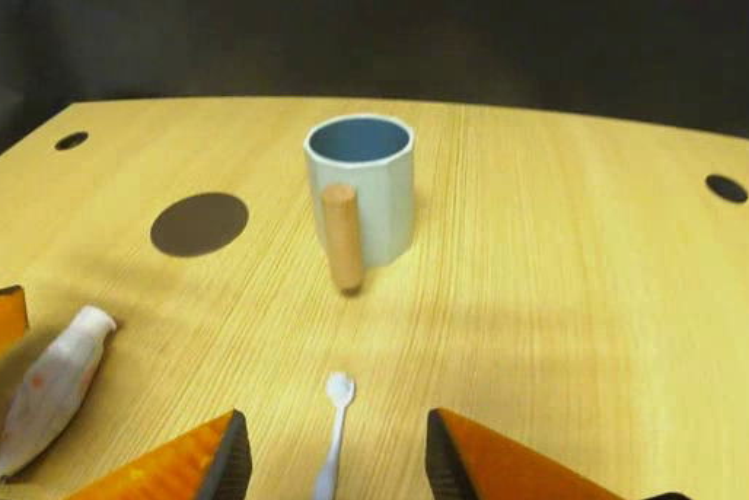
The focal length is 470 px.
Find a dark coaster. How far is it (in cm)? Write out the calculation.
Pixel: (200, 225)
Edge pixels: (152, 238), (246, 211)
Apparent size = sqrt((246 - 152)^2 + (238 - 211)^2) = 98 px
Real size: about 8.0 cm
Depth = focal length * real size / apparent size = 470 * 8.0 / 98 = 38.4 cm
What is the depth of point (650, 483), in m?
0.157
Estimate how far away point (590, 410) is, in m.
0.203
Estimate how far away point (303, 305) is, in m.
0.285
